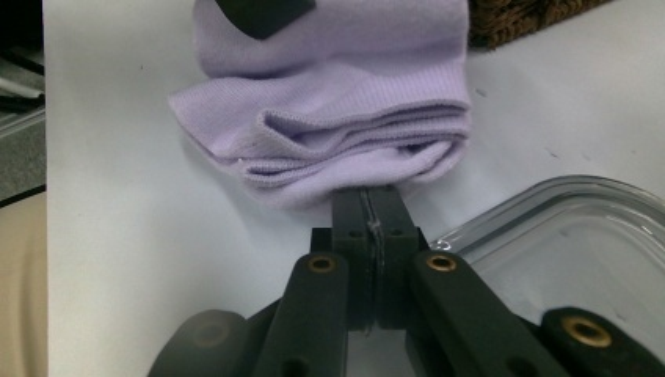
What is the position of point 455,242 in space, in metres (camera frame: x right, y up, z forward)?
(0.039, -0.017, 0.106)

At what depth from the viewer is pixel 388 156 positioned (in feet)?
0.305

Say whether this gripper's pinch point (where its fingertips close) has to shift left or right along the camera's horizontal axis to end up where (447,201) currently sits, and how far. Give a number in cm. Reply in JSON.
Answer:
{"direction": "right", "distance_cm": 3.0}

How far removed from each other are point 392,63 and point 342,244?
0.172 ft

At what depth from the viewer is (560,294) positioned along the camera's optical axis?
0.317 feet

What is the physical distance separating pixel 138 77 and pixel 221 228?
0.095m

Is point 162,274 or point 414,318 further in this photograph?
point 162,274

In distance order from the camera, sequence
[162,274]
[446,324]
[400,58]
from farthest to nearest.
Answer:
[162,274]
[400,58]
[446,324]

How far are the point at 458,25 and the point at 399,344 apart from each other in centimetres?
8.4

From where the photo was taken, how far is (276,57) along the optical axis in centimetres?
10.3

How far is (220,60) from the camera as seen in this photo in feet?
0.328

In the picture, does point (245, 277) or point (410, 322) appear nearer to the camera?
point (410, 322)

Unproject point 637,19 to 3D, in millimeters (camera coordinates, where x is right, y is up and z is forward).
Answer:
(128, 70, 142)

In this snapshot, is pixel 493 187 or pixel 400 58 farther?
pixel 493 187

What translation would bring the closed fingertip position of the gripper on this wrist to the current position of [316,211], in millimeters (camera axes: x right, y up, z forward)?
(-14, -1, 0)

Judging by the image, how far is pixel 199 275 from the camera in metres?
0.112

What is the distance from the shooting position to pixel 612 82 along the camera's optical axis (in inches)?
5.09

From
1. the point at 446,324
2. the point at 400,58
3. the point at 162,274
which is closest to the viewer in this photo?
the point at 446,324

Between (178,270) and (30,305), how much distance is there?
0.175 metres

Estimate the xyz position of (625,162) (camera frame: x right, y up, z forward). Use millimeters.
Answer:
(99, 8, 114)

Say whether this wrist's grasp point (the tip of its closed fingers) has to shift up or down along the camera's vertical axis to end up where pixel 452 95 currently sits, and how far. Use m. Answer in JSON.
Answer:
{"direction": "up", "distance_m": 0.029}

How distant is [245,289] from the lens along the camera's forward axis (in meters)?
0.108

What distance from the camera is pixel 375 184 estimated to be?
0.303ft

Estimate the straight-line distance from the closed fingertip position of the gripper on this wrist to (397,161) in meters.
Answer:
0.026

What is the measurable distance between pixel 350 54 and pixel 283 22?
0.070ft

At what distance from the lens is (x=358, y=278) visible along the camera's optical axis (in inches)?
2.81
